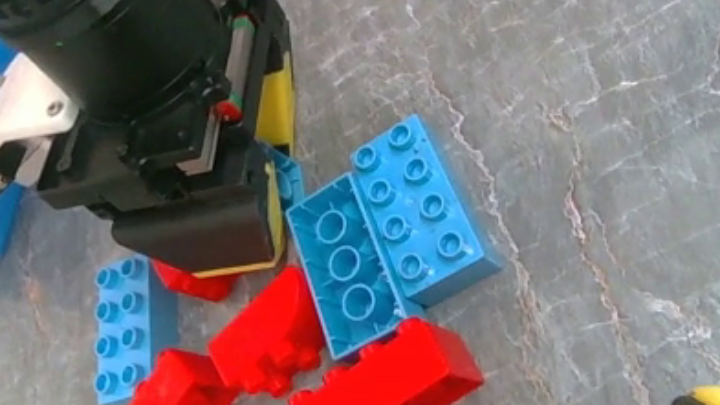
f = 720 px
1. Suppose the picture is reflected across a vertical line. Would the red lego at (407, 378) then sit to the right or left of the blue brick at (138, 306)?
left
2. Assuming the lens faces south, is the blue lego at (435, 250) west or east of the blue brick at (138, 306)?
west
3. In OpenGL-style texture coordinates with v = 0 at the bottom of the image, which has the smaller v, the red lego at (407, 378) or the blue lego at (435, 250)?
the red lego
